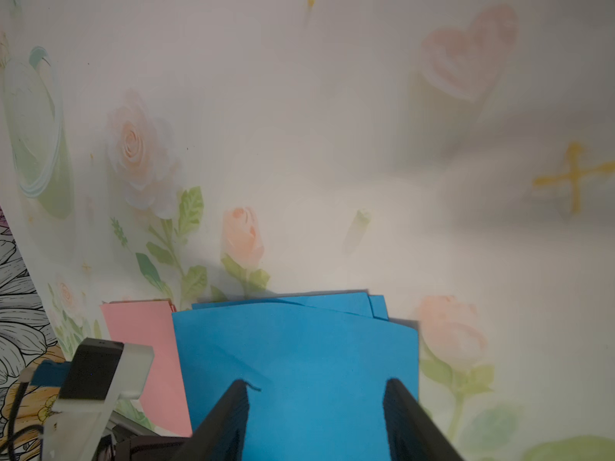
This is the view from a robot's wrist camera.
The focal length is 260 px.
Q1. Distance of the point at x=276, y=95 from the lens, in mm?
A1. 168 mm

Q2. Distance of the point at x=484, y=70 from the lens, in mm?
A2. 113 mm

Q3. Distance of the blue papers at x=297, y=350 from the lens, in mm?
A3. 211 mm

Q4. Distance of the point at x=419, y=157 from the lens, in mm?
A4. 134 mm

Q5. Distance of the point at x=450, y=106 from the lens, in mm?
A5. 122 mm

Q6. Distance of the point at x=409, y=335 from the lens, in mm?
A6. 158 mm

